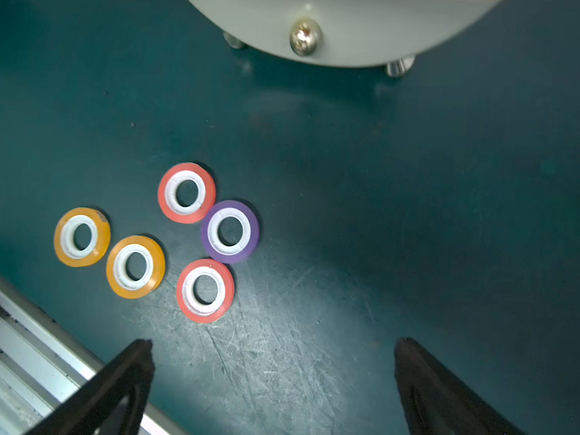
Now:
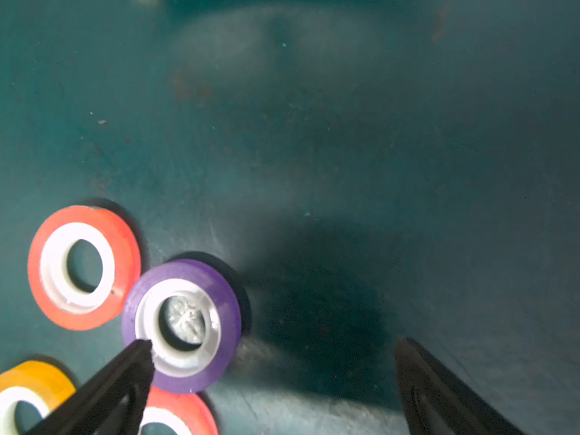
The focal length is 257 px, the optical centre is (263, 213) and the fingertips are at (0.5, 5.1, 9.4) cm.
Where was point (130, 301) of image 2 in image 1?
[207, 214]
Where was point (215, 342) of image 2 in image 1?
[244, 244]
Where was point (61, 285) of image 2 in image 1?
[173, 199]
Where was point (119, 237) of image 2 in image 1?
[210, 183]
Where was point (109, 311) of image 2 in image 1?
[196, 217]
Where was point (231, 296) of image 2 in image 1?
[257, 222]
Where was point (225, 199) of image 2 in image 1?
[263, 178]
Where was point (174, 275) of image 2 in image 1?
[232, 206]
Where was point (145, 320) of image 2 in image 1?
[213, 225]
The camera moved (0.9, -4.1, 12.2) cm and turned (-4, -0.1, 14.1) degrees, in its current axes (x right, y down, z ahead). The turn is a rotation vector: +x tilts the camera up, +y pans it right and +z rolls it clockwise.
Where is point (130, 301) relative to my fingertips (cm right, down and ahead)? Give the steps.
Match in image 1: (207, 214)
Lens distortion: small
Corrected for the turn = (207, 214) rotated by (4, 0.1, -14.1) degrees = (207, 210)
Disparity in y = 210 − 301 = -91 px
Pixels from centre = 210 − 213 = -3 px
Depth = (focal length × move down − pixels from centre × move ahead) / disparity = (257 × (-4.1) − (-3) × 12.2) / (-91) = (-1053.7 − (-36.6)) / (-91) = -1017.1 / (-91) = 11.2 cm
Right of the camera ≈ -5.9 cm
Down from the camera ≈ 3.6 cm
From the fingertips = (right, down, depth) − fingertips = (-5.9, 3.6, 11.2) − (0.5, 5.1, 9.4) = (-6.4, -1.5, 1.8) cm
Between the fingers? no
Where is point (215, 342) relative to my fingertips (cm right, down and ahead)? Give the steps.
Match in image 1: (244, 244)
Lens distortion: small
Corrected for the turn = (244, 244) rotated by (4, 0.1, -14.1) degrees = (250, 230)
Disparity in y = 230 − 342 = -112 px
Pixels from centre = 230 − 213 = 17 px
Depth = (focal length × move down − pixels from centre × move ahead) / disparity = (257 × (-4.1) − 17 × 12.2) / (-112) = (-1053.7 − 207.4) / (-112) = -1261.1 / (-112) = 11.3 cm
Right of the camera ≈ -2.1 cm
Down from the camera ≈ 5.3 cm
From the fingertips = (right, down, depth) − fingertips = (-2.1, 5.3, 11.3) − (0.5, 5.1, 9.4) = (-2.6, 0.2, 1.9) cm
Between the fingers? maybe
